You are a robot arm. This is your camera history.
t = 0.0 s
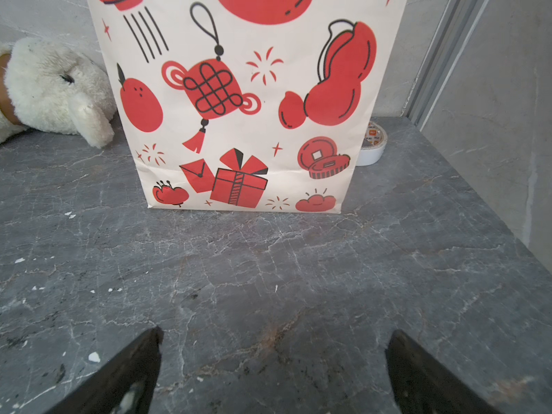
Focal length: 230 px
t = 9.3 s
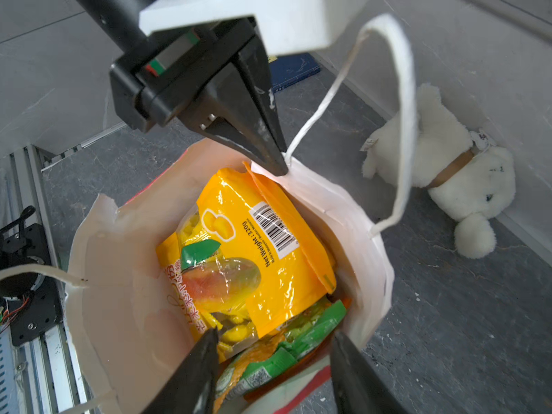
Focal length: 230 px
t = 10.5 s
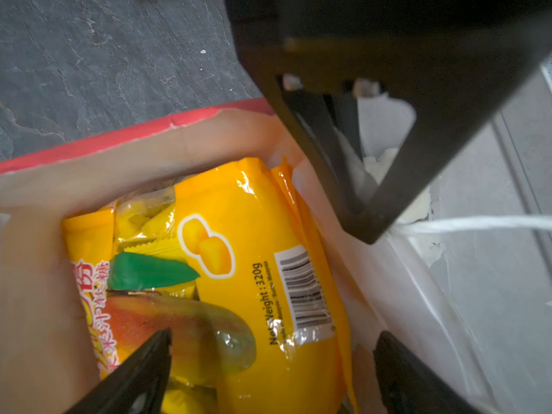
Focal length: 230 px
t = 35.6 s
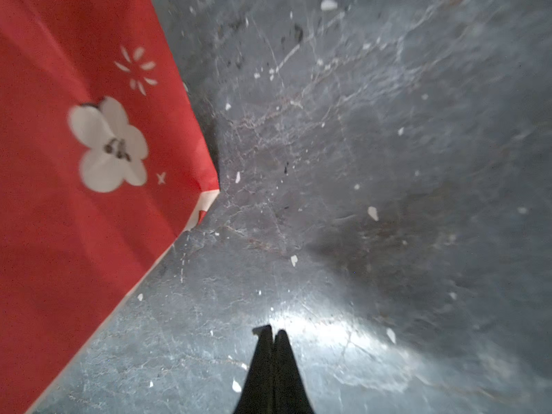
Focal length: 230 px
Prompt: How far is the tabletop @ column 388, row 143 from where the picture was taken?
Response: 11.1 cm

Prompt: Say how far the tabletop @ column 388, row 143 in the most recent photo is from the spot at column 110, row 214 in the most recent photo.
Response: 13.0 cm

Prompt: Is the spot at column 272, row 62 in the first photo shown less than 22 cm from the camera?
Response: yes

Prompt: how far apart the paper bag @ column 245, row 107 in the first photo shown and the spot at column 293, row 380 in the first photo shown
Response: 18.0 cm

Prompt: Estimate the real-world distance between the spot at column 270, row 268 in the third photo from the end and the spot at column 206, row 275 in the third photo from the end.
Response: 6.6 cm

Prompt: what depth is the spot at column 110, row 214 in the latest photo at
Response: 9.9 cm

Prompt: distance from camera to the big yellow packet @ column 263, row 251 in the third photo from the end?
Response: 18.7 cm

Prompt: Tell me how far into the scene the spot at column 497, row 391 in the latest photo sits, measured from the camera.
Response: 9.6 cm

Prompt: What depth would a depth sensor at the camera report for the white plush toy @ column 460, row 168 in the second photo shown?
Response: 37.0 cm

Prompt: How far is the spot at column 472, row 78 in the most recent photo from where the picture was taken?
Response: 9.6 cm

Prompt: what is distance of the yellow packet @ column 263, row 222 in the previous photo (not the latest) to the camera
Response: 11.5 cm

